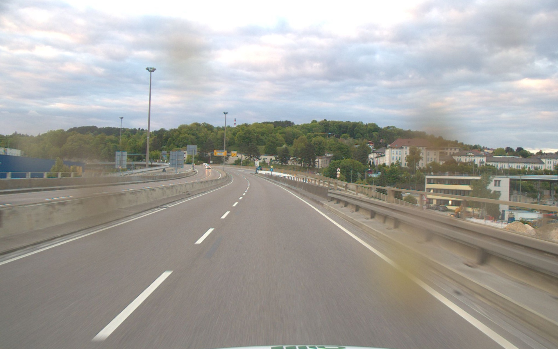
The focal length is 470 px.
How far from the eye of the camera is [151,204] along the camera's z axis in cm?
2105

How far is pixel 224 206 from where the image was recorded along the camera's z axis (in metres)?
21.9

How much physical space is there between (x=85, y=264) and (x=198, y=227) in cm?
572

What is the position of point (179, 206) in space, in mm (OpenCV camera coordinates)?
(-4737, 1528, 21342)

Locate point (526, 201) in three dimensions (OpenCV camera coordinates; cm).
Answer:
(340, 39, 656)

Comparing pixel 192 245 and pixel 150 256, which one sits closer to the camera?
pixel 150 256

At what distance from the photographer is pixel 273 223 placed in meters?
14.7

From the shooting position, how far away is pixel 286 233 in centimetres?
1228

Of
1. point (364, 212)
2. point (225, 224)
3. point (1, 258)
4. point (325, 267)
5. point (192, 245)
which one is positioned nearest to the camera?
point (325, 267)

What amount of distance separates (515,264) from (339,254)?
341 centimetres

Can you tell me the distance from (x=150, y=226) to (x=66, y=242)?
138 inches

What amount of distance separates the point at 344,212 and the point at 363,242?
6230 mm

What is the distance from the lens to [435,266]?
7656 mm

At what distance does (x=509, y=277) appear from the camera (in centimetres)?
631

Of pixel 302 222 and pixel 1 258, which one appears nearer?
pixel 1 258

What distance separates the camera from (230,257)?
866 centimetres

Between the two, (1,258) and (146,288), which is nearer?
(146,288)

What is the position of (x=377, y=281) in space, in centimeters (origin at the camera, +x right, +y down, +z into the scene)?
(137, 152, 684)

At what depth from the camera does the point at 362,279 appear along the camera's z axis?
6.76 m

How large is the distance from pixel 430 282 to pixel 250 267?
9.35 ft

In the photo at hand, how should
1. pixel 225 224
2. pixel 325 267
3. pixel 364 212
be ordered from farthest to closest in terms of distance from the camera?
pixel 364 212
pixel 225 224
pixel 325 267

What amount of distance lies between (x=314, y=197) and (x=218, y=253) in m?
19.3

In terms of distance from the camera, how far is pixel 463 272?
662cm
